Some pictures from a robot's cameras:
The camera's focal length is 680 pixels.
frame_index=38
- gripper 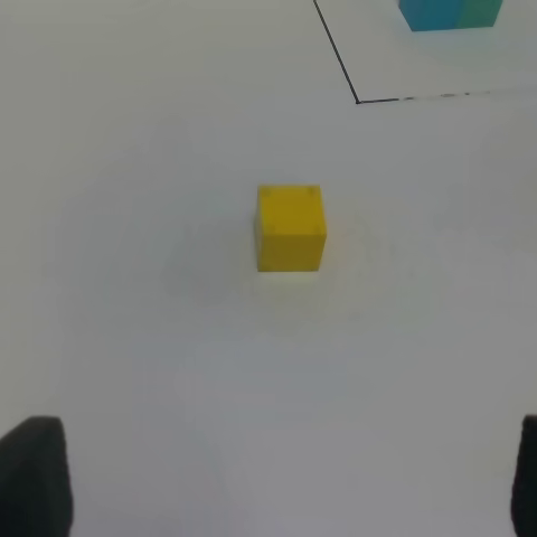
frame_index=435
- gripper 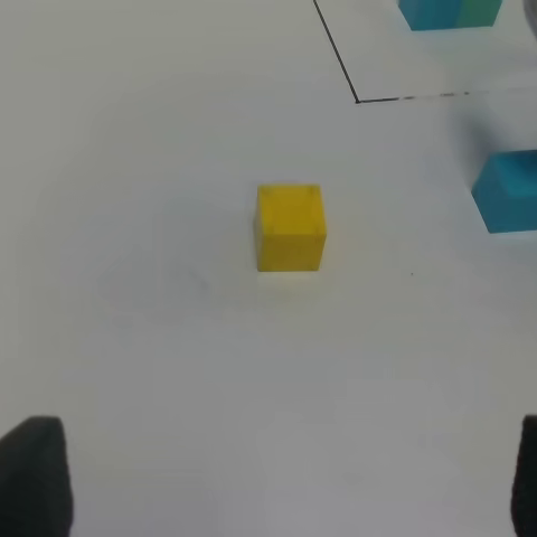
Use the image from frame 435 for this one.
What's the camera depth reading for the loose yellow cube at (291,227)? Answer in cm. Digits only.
41.2

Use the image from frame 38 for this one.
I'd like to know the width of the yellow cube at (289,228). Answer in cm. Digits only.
4.3

